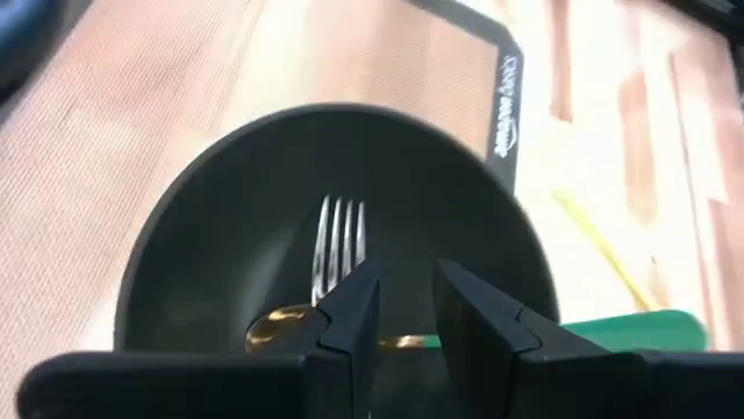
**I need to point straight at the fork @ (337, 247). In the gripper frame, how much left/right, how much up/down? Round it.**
0.03 m left; 0.02 m down

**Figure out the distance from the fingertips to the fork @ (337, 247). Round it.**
about 0.08 m

